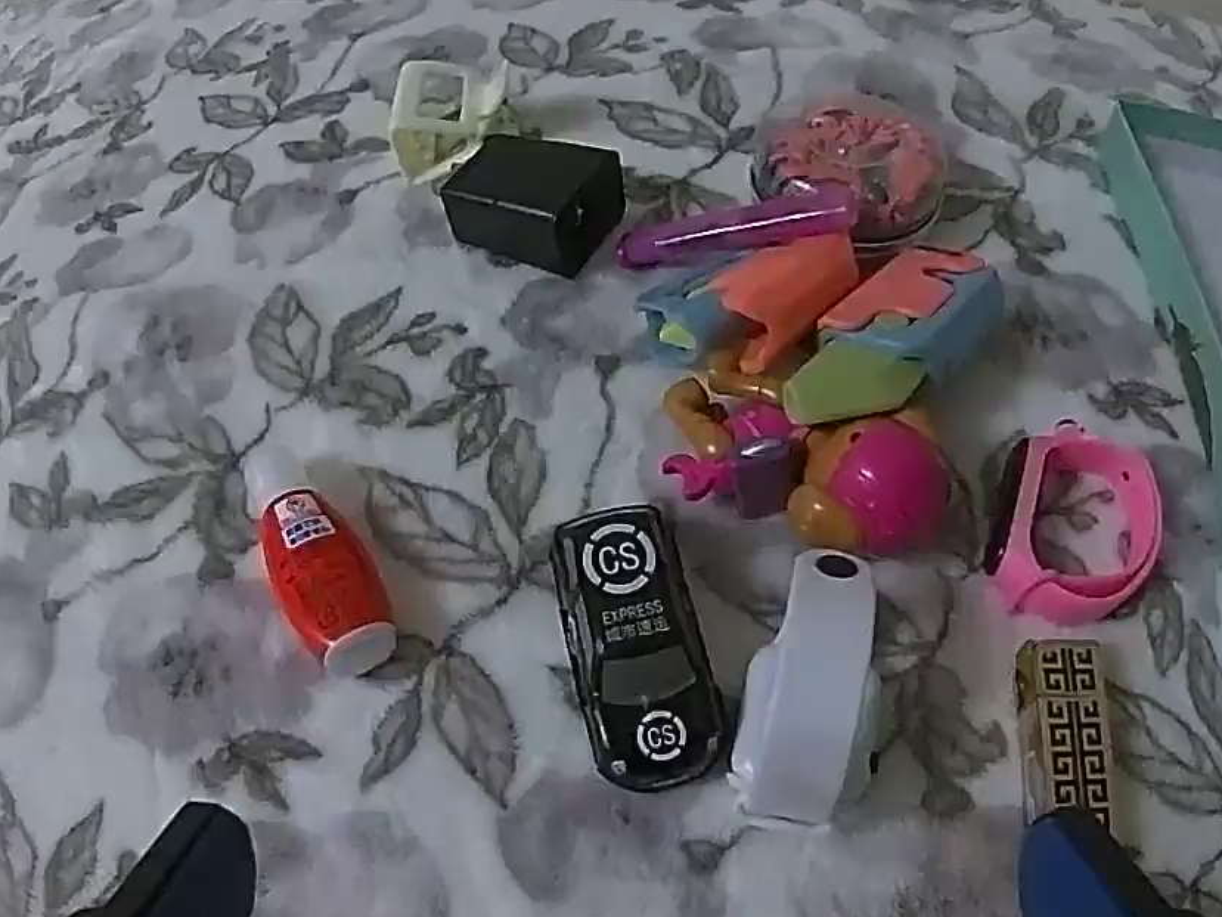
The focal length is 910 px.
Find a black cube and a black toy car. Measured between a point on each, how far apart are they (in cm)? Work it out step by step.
Black cube: at (532, 201), depth ≈ 27.9 cm
Black toy car: at (638, 660), depth ≈ 20.8 cm
Offset in the image plane ≈ 14.3 cm
Depth offset = 27.9 − 20.8 = 7.1 cm
Straight-line distance = √(offset in the image plane² + depth offset²) = √(14.3² + 7.1²) = 16.0 cm
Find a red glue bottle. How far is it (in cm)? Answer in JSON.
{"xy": [319, 567], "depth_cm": 22.9}
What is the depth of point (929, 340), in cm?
23.5
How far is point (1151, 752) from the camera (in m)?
0.213
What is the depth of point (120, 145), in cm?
37.0
